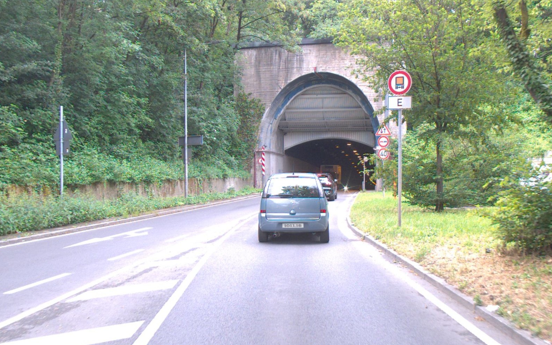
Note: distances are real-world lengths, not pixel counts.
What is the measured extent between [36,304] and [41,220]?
9.47 meters

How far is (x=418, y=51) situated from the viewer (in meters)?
22.5

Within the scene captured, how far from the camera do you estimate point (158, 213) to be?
22631 millimetres

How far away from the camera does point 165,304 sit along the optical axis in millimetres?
7015

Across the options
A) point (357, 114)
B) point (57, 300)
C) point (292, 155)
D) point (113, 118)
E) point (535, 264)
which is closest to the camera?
point (57, 300)

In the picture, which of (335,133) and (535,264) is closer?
(535,264)

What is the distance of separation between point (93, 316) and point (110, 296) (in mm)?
1154

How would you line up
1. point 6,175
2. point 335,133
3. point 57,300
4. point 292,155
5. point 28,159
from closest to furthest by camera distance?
1. point 57,300
2. point 6,175
3. point 28,159
4. point 335,133
5. point 292,155

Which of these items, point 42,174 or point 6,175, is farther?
point 42,174

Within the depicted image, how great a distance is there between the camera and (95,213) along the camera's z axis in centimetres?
1882

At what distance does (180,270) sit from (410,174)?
1204 centimetres

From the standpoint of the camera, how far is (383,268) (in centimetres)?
951

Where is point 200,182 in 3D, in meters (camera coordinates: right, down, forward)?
(-4.73, 0.58, 35.17)

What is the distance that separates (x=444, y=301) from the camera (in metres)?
7.01

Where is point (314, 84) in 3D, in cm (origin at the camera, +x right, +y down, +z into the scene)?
(361, -787, 5299)

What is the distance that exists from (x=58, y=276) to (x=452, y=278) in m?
5.97

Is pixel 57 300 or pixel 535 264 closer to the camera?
pixel 57 300

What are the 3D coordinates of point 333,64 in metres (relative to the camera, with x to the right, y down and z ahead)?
(5.08, -9.18, 50.07)

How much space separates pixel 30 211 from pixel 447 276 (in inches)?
477

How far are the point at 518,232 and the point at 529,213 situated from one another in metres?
0.43

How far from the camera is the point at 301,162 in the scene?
7393 cm

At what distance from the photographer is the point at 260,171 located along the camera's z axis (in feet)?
169

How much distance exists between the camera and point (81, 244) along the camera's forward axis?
13202mm
